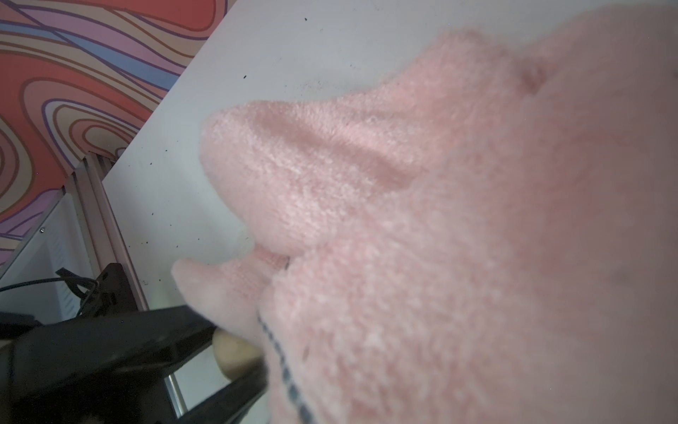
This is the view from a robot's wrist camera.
- Please report the distance between the lens and pixel <155, 211>. [inches]
- 11.8 inches
- From where this photo was taken, how far away is pixel <245, 85>, in inches?
- 11.3 inches
- Now find how far pixel <152, 197> is from pixel <66, 279>. [inches]
- 6.0 inches
- how far pixel <155, 211> from pixel <245, 85>
[inches]
- 7.3 inches
- How far would I have to move to get from pixel <138, 76> to pixel <160, 230> in a straight line, in inches?
- 10.2 inches
- From the camera, how far is pixel <160, 230>, in inches?
- 11.4 inches
- In this image, is pixel <178, 118> over 10 inches away from the camera?
- yes
- What is the distance between the camera and pixel <66, 279>, in inches?
- 12.2 inches
